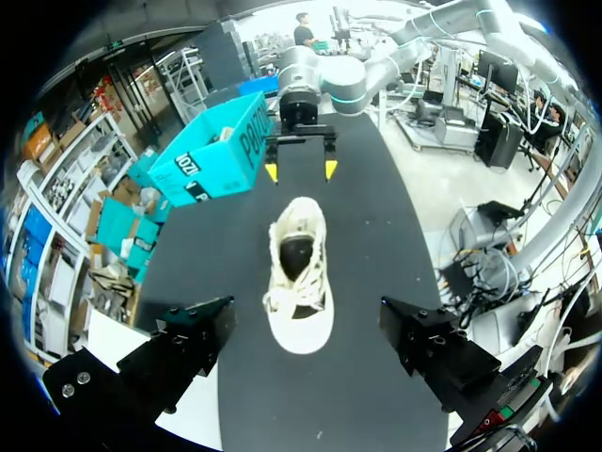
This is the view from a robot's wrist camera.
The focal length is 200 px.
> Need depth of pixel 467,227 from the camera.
About 0.777 m
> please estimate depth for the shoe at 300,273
About 0.271 m
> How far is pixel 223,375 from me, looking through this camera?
About 0.254 m
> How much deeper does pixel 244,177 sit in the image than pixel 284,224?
About 0.122 m
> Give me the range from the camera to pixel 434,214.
About 1.159 m
